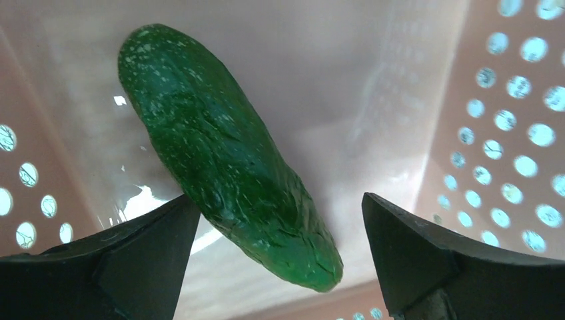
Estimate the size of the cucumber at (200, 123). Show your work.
Physical size ≈ 13.6 cm
Edges: (138, 28), (308, 287)
Apparent size = √((308 − 138)² + (287 − 28)²) = 310 px
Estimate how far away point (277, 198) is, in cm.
11.9
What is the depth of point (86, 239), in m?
0.08
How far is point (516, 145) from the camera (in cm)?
12.6
